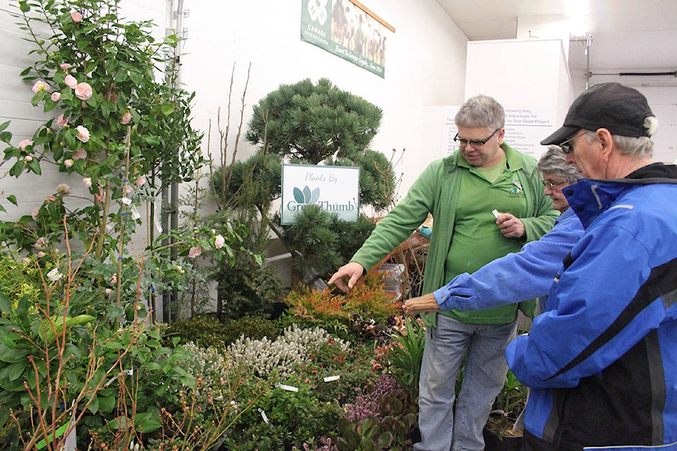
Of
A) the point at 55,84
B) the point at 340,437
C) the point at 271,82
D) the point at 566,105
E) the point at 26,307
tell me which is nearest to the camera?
the point at 26,307

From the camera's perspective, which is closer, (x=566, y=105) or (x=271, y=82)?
(x=271, y=82)

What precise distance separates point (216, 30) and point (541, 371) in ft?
11.5

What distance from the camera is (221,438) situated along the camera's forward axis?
227cm

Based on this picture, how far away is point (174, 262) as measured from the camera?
2.45 meters

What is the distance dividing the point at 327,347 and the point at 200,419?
1.04m

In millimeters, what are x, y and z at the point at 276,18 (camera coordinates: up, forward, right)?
(1735, 4793, -517)

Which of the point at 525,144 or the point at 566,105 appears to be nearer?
the point at 525,144

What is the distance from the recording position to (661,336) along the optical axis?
123 centimetres

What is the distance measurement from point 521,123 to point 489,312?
17.6ft

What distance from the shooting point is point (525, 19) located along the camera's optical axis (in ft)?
31.4

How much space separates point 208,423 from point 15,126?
1.64 m

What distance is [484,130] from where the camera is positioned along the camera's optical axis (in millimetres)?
2301

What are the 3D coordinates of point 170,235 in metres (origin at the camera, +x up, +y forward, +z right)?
(-0.05, 2.59, -0.76)

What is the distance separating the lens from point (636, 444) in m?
1.25

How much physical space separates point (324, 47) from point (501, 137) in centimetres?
357

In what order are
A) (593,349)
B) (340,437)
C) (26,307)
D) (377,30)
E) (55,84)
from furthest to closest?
1. (377,30)
2. (55,84)
3. (340,437)
4. (26,307)
5. (593,349)

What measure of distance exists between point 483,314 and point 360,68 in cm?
463

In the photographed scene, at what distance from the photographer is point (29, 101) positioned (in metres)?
2.70

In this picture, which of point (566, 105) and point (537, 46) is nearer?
point (537, 46)

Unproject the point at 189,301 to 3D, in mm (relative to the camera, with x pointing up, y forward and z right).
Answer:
(-469, 3539, -923)

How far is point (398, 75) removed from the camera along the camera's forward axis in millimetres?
7516

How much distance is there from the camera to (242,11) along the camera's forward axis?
171 inches
